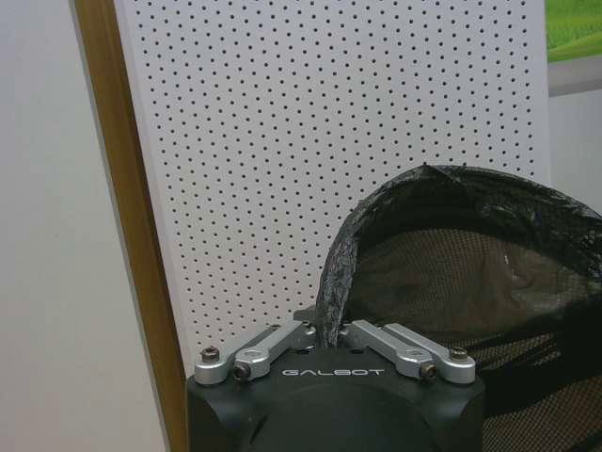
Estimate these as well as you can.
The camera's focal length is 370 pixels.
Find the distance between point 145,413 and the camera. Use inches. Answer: 23.1 in
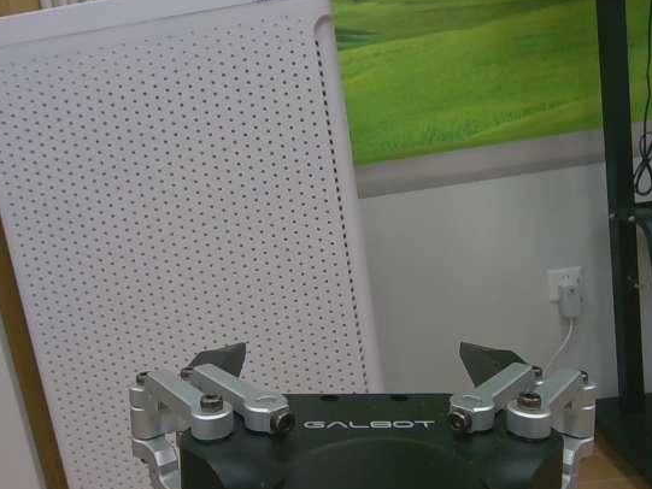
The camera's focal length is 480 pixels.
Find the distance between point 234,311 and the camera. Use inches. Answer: 28.6 in
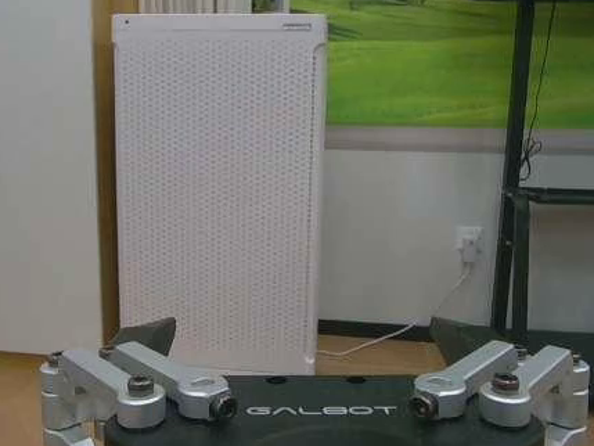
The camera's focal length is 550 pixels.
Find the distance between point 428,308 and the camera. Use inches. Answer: 78.5 in
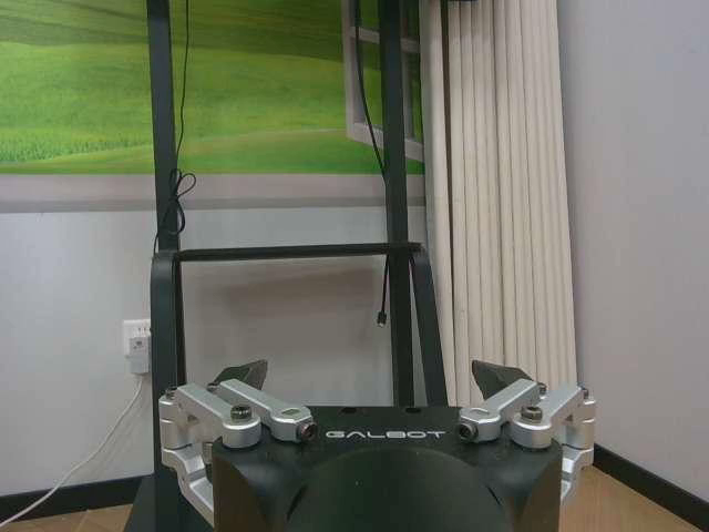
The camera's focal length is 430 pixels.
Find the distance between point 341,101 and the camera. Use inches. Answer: 44.0 in
